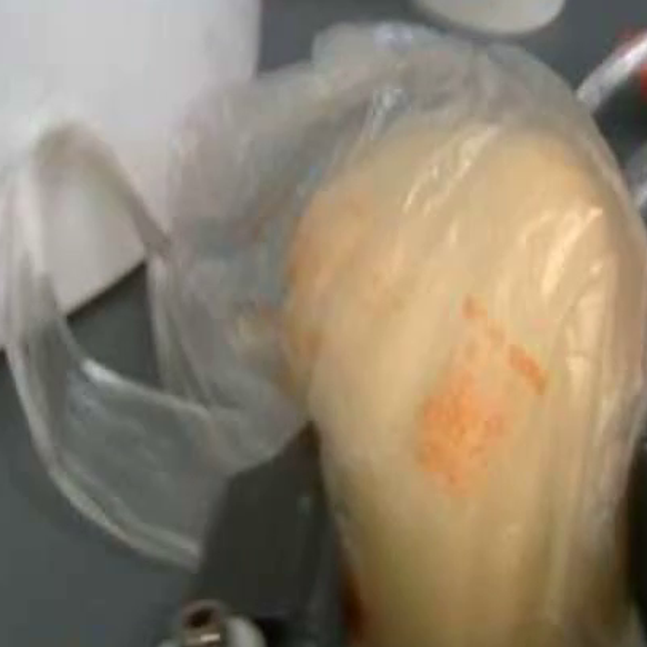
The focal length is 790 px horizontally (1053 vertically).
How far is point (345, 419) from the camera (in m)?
0.10
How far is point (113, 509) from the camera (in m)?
0.14
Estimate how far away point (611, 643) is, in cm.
10.5
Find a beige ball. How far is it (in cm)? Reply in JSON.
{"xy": [472, 308], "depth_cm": 10.0}
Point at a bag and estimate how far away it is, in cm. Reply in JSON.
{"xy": [403, 260], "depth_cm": 10.4}
